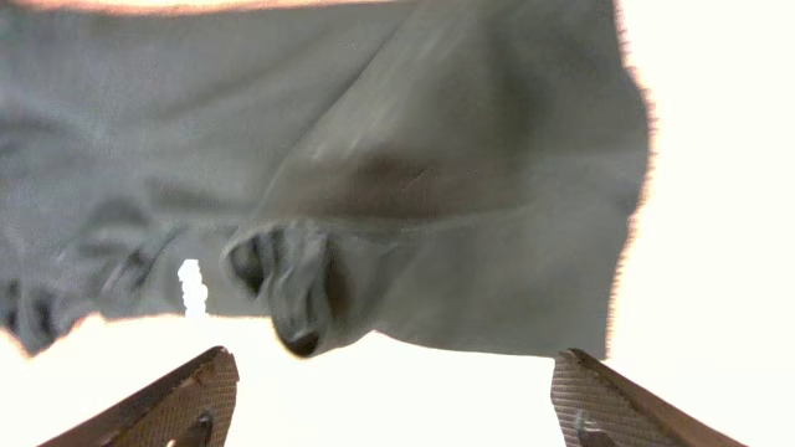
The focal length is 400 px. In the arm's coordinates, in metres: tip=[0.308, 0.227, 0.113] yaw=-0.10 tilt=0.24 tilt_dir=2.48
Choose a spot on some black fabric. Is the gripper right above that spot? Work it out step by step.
Black fabric: at (219, 155)
Spot straight below the gripper: (443, 221)
Gap right in the image ~ -0.123 m
Gap up in the image ~ 0.031 m
Image right, in the arm's axes = (cos(yaw), sin(yaw)) = (cos(-0.10), sin(-0.10)) = (0.995, -0.100)
Image up, in the arm's axes = (-sin(yaw), cos(yaw)) = (0.100, 0.995)
Move = gap right * image right + gap up * image up = -0.123 * (0.995, -0.100) + 0.031 * (0.100, 0.995) = (-0.119, 0.043) m
Goal = tip + move = (0.308, 0.227) + (-0.119, 0.043) = (0.189, 0.270) m
Length of the move = sqrt((-0.119)**2 + 0.043**2) = 0.127 m
Lined up (within 0.02 m)? 0.127 >= 0.02, so no
